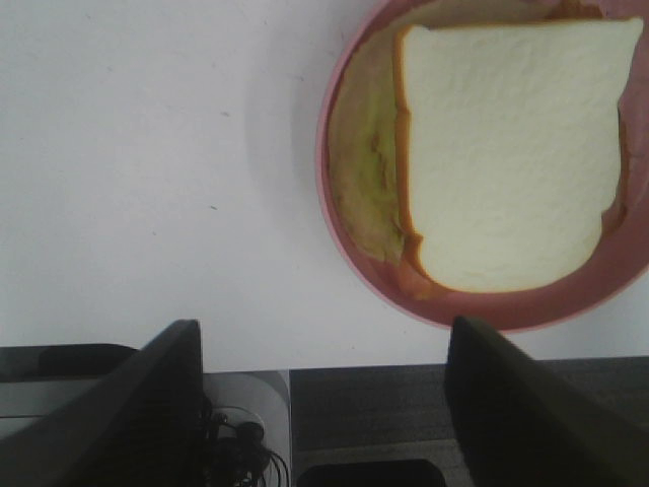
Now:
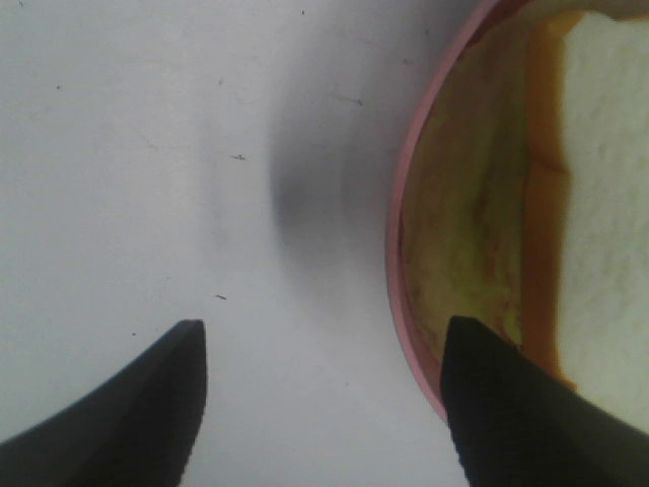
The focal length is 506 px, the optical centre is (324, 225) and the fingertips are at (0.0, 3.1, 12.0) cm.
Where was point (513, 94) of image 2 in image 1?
[388, 73]
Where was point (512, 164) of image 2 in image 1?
[390, 114]
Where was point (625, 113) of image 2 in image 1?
[437, 80]
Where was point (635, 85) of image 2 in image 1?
[442, 65]
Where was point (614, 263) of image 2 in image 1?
[438, 162]
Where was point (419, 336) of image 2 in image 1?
[341, 227]
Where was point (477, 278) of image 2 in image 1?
[376, 188]
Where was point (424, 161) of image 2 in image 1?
[340, 113]
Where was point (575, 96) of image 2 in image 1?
[410, 71]
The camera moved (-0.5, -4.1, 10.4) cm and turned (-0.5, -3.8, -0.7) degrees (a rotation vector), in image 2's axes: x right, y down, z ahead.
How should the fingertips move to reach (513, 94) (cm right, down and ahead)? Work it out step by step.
Same point in image 1: (388, 73)
Lens distortion: small
With the camera's turn undone = (388, 73) rotated by (0.5, 3.8, 0.7) degrees = (425, 68)
Parallax in x = 425 - 513 = -88 px
Pixels from centre = 425 - 324 = 101 px
Depth = (focal length * move right - pixels from centre * move ahead) / parallax = (506 * (-0.5) - 101 * 10.4) / (-88) = (-253 - 1050.4) / (-88) = -1303.4 / (-88) = 14.8 cm
Right of the camera = (x - centre x) * depth / focal length = (513 - 324) * 14.8 / 506 = 5.5 cm
Down from the camera = (y - centre y) * depth / focal length = (94 - 225) * 14.8 / 506 = -3.8 cm
Offset = (right, down, depth) - fingertips = (5.5, -3.8, 14.8) - (0.0, 3.1, 12.0) = (5.5, -6.9, 2.8) cm
Would closing now pinch that exact spot? no
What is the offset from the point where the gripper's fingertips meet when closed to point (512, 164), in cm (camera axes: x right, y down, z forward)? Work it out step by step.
Same point in image 1: (390, 114)
Lens distortion: small
With the camera's turn undone = (390, 114) rotated by (0.5, 3.8, 0.7) degrees = (426, 109)
Parallax in x = 426 - 512 = -86 px
Pixels from centre = 426 - 324 = 102 px
Depth = (focal length * move right - pixels from centre * move ahead) / parallax = (506 * (-0.5) - 102 * 10.4) / (-86) = (-253 - 1060.8) / (-86) = -1313.8 / (-86) = 15.3 cm
Right of the camera = (x - centre x) * depth / focal length = (512 - 324) * 15.3 / 506 = 5.7 cm
Down from the camera = (y - centre y) * depth / focal length = (164 - 225) * 15.3 / 506 = -1.8 cm
Offset = (right, down, depth) - fingertips = (5.7, -1.8, 15.3) - (0.0, 3.1, 12.0) = (5.7, -4.9, 3.3) cm
Would closing now pinch that exact spot? no
